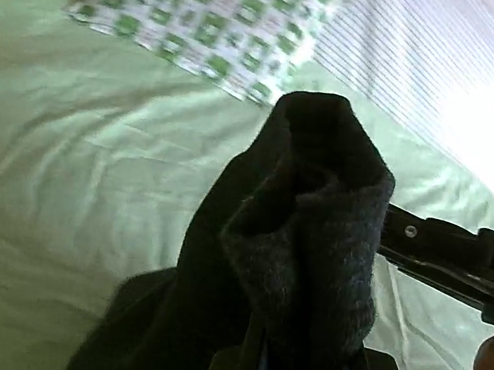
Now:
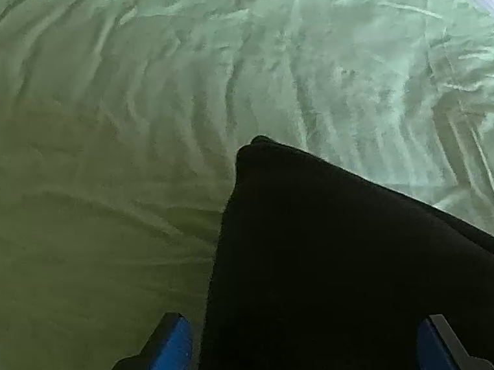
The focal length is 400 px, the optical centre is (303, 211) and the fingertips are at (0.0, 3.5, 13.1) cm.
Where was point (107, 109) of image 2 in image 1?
[98, 241]
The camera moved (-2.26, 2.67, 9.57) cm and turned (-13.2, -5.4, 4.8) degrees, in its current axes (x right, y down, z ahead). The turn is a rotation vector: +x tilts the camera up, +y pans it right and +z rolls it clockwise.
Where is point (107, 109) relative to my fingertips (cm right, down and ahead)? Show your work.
In image 1: (98, 241)
Lens distortion: too large to triangulate
Estimated depth ≈ 20.7 cm
Right of the camera ≈ -11.4 cm
Down from the camera ≈ -6.0 cm
Offset = (right, down, depth) − fingertips = (-11.4, -6.0, 20.7) − (0.0, 3.5, 13.1) = (-11.4, -9.5, 7.6) cm
Between the fingers? no
